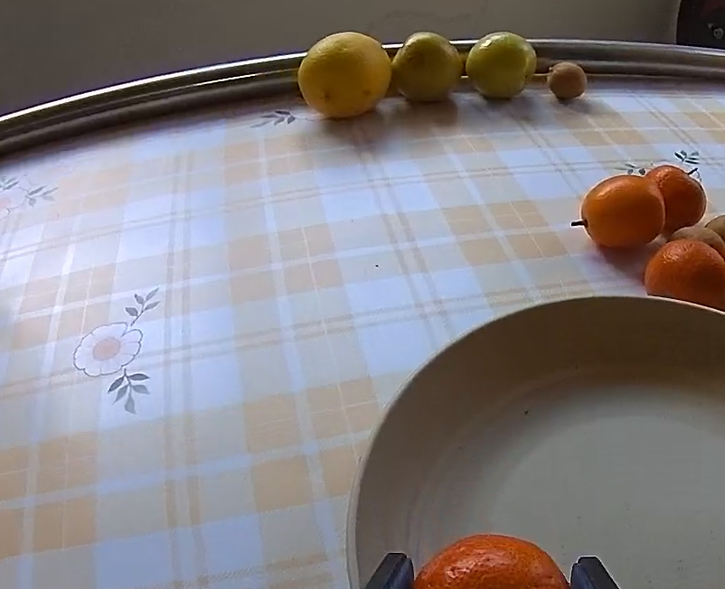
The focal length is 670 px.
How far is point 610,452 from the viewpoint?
215 mm

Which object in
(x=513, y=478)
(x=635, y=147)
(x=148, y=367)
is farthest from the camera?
(x=635, y=147)

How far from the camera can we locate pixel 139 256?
0.32 m

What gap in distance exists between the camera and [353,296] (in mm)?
287

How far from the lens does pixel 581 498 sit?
0.662ft

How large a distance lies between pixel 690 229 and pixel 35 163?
0.40 m

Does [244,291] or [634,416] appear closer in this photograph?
[634,416]

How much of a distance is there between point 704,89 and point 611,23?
116.6 centimetres

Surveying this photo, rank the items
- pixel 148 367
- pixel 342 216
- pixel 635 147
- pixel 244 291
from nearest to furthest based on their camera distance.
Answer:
pixel 148 367 → pixel 244 291 → pixel 342 216 → pixel 635 147

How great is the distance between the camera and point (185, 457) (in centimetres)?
22.6

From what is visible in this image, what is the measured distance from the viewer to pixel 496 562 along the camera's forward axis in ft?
0.42

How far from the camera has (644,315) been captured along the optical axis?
0.767 ft

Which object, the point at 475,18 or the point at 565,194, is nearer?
the point at 565,194

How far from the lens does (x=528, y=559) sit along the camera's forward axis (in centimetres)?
12.9

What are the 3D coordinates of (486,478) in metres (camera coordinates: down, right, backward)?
(0.058, 0.039, -0.206)

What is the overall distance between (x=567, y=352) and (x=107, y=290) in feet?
0.67

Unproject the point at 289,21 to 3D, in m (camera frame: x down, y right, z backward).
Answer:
(-0.588, -0.173, -1.371)

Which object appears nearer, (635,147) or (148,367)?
(148,367)

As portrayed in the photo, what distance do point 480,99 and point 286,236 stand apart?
0.644 feet

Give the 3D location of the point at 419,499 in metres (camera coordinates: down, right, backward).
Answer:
(0.059, 0.016, -0.191)

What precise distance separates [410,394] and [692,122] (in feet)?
1.14

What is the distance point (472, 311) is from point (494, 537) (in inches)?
5.88

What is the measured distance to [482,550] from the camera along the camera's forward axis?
0.13 m
